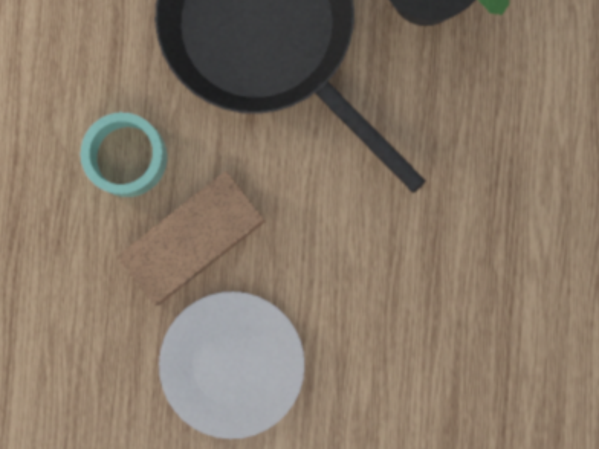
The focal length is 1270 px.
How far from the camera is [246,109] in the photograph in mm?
1509

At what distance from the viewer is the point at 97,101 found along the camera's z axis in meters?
1.556

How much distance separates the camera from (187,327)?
1520mm

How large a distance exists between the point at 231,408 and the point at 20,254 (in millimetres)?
317

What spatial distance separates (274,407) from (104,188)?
1.073 ft

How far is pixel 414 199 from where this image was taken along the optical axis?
1535 millimetres

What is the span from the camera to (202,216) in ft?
4.930

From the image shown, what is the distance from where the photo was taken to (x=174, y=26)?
1.544 meters

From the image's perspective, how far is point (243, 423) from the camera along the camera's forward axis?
151.0 cm

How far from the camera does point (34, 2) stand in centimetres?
156.7

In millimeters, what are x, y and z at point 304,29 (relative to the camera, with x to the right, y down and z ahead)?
(7, -239, 1550)

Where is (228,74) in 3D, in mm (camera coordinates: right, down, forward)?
(-87, -184, 1549)

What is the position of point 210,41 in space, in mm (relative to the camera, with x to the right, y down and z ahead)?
(-110, -224, 1553)

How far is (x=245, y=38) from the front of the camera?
1551 mm
